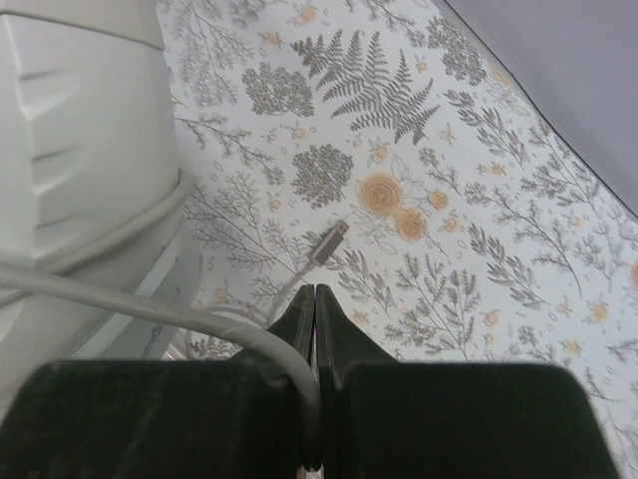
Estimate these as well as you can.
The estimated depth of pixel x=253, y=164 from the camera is 36.9 centimeters.
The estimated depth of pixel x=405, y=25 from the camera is 39.4 centimeters.
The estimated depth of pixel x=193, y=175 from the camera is 36.3 centimeters.
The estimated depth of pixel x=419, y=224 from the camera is 38.0 centimeters.
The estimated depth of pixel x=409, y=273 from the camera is 37.5 centimeters.
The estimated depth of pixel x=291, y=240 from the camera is 36.7 centimeters.
